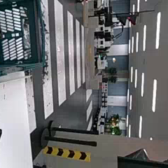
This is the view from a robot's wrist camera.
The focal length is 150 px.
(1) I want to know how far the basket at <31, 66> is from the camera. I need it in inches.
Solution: I'd say 14.6 in.
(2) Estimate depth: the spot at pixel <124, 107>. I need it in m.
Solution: Somewhere near 12.174 m.
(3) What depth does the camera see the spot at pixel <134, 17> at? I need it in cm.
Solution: Roughly 589.5 cm.
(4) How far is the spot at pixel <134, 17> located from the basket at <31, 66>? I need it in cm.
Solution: It comes to 632.7 cm.
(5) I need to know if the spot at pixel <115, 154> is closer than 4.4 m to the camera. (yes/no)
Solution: yes
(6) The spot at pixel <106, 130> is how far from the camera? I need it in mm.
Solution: Depth: 10288 mm.
